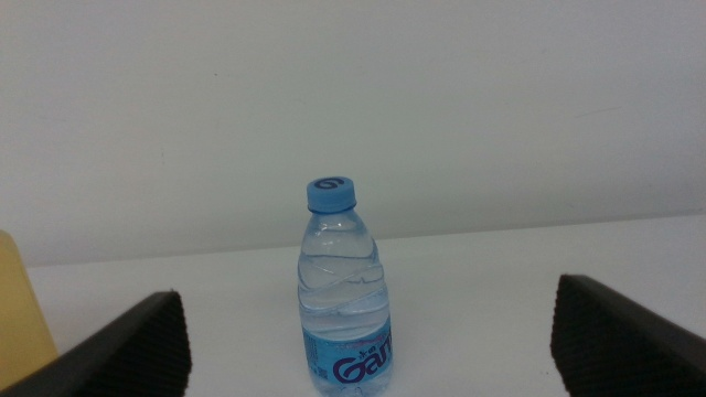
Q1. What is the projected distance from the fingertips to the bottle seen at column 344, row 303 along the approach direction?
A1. 7.0in

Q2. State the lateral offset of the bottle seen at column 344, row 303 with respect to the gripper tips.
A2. left by 0.4in

